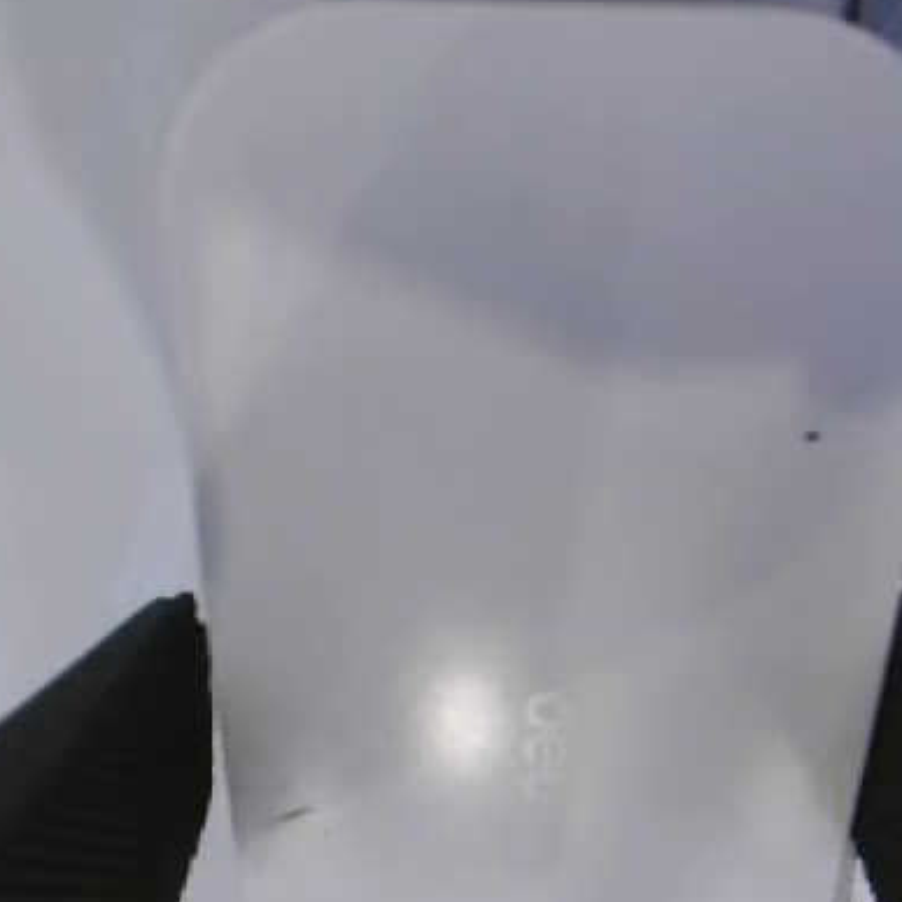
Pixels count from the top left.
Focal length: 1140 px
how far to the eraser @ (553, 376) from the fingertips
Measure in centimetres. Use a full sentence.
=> The gap from the gripper tips to the eraser is around 3.7 centimeters.
